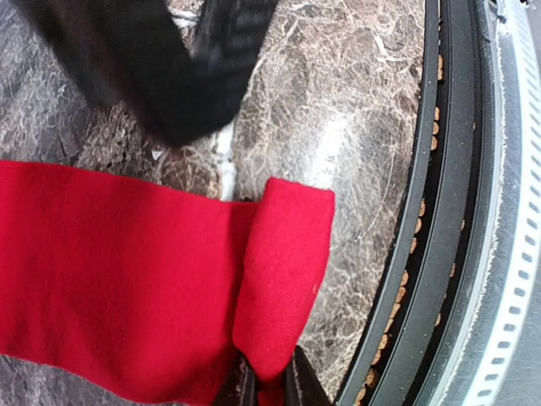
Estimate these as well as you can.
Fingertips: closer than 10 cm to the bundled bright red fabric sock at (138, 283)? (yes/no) Yes
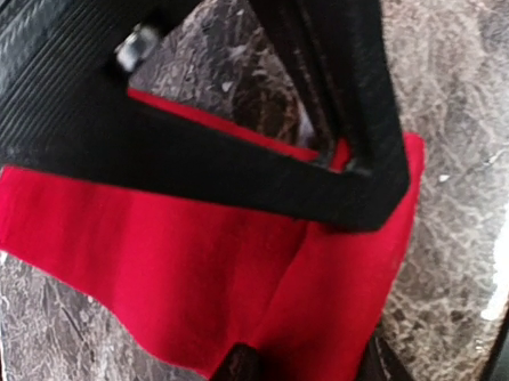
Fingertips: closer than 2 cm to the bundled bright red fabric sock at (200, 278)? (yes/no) No
